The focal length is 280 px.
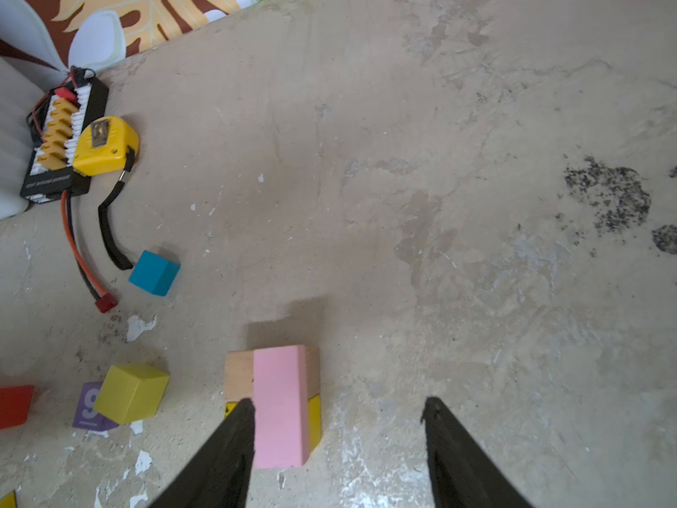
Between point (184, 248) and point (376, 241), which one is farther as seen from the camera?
point (184, 248)

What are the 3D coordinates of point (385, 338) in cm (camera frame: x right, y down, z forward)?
(3.4, 5.7, 20.8)

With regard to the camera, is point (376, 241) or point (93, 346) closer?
point (376, 241)

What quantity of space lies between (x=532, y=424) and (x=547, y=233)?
0.395 ft

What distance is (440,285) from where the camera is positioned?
211 mm

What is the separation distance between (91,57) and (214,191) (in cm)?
30.9

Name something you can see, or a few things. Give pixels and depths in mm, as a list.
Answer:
- black charger board [59, 145]: 313 mm
- yellow tape measure [106, 145]: 290 mm
- pink bar [279, 404]: 166 mm

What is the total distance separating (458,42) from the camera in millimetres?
268

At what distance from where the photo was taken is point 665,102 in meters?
0.216

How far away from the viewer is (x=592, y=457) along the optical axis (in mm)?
168

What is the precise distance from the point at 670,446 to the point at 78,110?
0.580 metres

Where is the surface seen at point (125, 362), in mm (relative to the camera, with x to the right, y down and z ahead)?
(-182, 86, 243)

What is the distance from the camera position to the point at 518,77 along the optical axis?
24.6 centimetres

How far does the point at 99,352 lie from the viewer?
0.251m

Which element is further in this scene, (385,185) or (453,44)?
(453,44)

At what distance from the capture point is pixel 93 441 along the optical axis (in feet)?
0.754

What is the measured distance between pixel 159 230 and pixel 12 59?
0.341 metres

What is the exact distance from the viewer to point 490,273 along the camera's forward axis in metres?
0.206
